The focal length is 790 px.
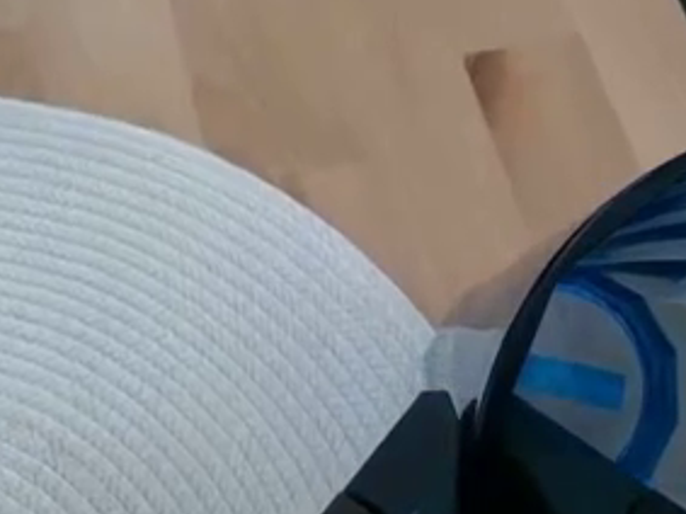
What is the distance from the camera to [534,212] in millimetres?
255

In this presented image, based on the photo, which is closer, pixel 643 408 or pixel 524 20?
pixel 643 408

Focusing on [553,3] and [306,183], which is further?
[553,3]

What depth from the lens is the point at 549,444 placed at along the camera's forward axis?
0.085 metres

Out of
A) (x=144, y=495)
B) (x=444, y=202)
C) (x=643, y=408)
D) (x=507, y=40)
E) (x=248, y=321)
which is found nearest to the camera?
(x=643, y=408)

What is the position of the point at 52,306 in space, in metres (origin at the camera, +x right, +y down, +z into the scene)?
(-0.084, 0.015, 0.234)

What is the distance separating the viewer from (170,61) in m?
0.273

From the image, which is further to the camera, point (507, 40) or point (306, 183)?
point (507, 40)

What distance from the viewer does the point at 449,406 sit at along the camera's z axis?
0.100 meters

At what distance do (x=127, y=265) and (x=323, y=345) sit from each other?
0.210ft

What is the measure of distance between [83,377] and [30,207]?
0.189 ft

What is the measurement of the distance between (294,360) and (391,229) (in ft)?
0.175

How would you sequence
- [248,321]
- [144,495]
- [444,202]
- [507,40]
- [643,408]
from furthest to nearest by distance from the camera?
1. [507,40]
2. [444,202]
3. [248,321]
4. [144,495]
5. [643,408]

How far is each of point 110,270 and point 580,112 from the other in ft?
0.542

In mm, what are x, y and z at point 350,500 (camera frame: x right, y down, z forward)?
(1, 23, 73)

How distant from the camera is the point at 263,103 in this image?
0.879ft

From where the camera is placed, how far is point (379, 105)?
0.269 metres

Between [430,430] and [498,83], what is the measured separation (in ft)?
0.677

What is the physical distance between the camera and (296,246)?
24.3cm

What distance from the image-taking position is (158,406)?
223mm

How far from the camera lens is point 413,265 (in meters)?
0.246

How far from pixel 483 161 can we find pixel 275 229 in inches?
2.91

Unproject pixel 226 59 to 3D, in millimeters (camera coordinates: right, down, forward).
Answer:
(-39, -68, 275)
